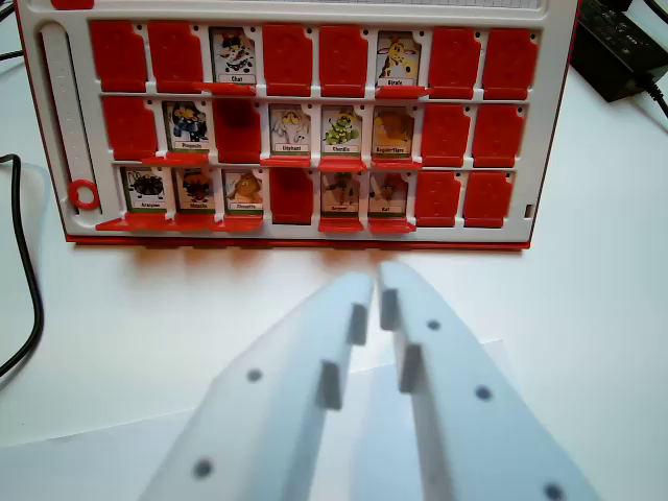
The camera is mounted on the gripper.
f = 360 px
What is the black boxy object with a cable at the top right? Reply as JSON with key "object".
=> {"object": "power adapter"}
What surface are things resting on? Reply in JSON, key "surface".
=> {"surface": "white tabletop"}
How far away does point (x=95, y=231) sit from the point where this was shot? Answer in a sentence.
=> It's roughly 24.0 centimetres from the lens.
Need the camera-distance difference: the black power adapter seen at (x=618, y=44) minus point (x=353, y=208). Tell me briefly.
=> Estimated 5.8 centimetres.
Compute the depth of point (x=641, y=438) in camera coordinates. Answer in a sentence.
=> I'd say 19.4 centimetres.
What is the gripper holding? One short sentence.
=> The gripper isn't holding anything.
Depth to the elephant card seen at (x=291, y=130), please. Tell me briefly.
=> 22.3 centimetres from the camera.
